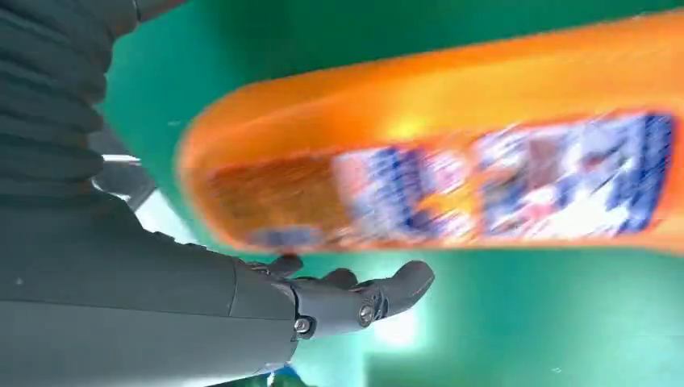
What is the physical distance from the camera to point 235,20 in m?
0.157

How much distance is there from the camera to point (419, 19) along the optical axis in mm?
133

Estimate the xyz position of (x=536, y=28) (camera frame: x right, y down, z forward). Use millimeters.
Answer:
(69, -59, 122)

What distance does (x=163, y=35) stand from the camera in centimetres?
17.5

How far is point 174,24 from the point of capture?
16.8 centimetres

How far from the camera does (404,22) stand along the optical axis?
13.5 centimetres

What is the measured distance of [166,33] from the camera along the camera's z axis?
0.571 feet

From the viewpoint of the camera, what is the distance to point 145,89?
209 millimetres

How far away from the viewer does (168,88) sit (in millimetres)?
203
